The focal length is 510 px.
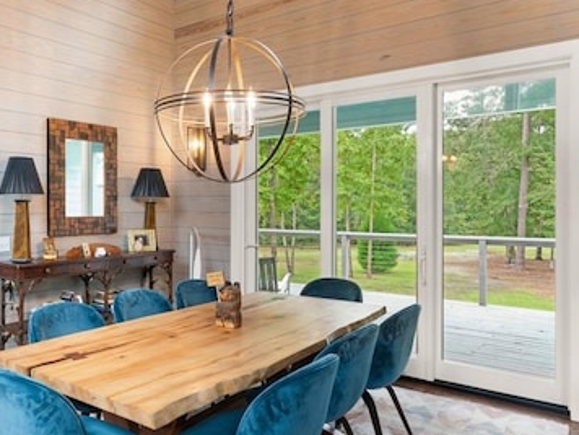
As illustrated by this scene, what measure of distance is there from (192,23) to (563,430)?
458 cm

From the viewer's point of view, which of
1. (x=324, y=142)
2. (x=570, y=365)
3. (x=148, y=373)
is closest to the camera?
(x=148, y=373)

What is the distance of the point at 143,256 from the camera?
4.58m

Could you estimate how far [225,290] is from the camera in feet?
8.67

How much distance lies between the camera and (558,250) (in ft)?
12.4

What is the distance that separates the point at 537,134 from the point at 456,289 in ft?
4.01

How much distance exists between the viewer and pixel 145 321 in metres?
2.62

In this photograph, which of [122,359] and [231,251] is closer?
[122,359]

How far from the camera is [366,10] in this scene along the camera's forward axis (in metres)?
4.34

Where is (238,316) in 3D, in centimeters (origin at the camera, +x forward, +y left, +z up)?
(261, 27, -51)

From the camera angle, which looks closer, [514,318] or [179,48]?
[514,318]

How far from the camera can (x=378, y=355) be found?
8.93 feet

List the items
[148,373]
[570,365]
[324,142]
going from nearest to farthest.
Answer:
[148,373], [570,365], [324,142]

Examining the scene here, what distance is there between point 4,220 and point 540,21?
13.2 feet

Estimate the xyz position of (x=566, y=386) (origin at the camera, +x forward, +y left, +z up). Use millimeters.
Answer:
(3736, -1799, -1128)

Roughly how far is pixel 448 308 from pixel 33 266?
314cm

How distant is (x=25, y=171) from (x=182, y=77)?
228 centimetres

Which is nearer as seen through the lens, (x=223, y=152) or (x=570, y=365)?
(x=570, y=365)

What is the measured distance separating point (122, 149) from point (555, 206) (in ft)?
11.6

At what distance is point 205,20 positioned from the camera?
5.12 m

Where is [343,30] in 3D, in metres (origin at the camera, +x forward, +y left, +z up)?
(4.44, -0.42, 1.54)

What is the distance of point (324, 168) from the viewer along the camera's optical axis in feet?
15.0

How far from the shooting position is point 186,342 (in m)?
2.25
